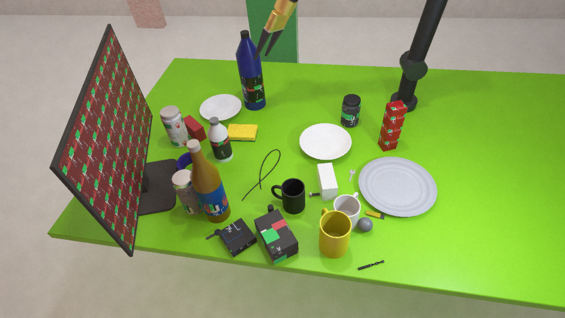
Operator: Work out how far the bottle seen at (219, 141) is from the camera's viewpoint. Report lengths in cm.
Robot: That's 106.5 cm.
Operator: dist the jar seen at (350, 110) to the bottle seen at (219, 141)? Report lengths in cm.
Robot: About 46.9 cm apart.
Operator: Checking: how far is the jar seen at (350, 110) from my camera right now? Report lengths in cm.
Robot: It's 115.5 cm away.
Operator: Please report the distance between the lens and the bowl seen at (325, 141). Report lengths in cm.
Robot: About 117.6 cm.
